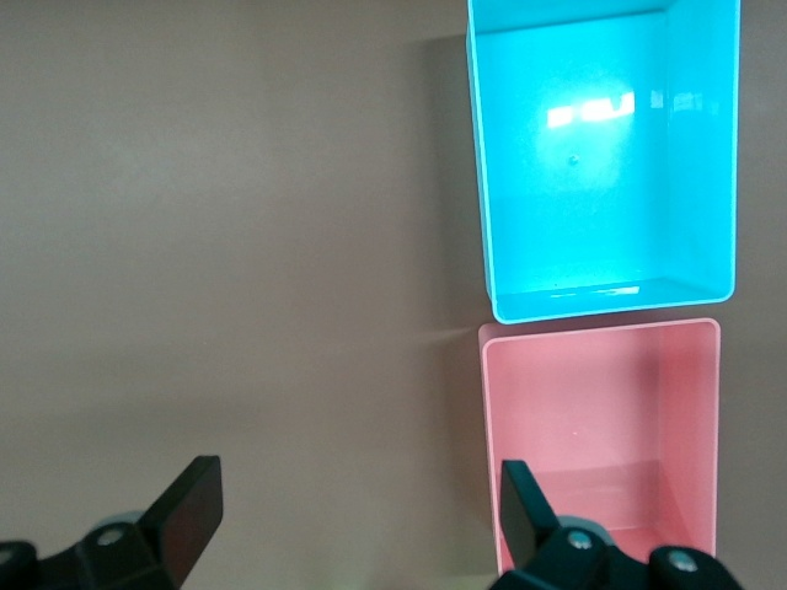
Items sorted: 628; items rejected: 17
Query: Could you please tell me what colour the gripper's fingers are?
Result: The gripper's fingers are black.
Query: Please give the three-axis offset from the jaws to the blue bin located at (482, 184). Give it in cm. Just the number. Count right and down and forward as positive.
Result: +10.0, -13.4, +32.8
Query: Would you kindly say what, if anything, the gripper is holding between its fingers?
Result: The gripper doesn't appear to be holding anything, as the space between its fingers is empty.
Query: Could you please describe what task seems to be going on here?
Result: The task isn't clear from this photo, though the open, empty containers may be there for sorting or placing items.
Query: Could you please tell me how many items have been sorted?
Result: 628 items
